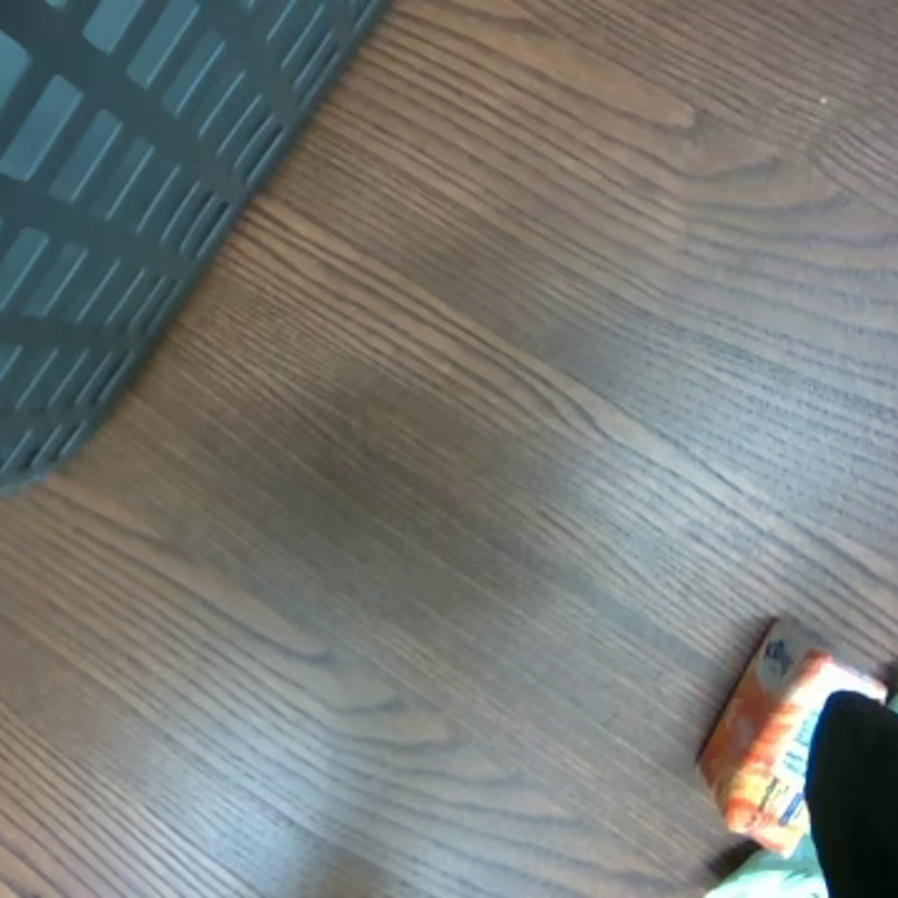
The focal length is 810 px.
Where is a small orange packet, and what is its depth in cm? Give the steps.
Position in the image: (757, 749)
Edges: (731, 830), (830, 657)
Size in the image = sqrt((830 - 731)^2 + (830 - 657)^2) = 199 px
Physical size ≈ 7.4 cm
Distance = focal length * physical size / size in the image = 810 * 7.4 / 199 = 30.1 cm
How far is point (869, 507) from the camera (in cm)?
33.2
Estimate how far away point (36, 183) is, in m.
0.20
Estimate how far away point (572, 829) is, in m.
0.36
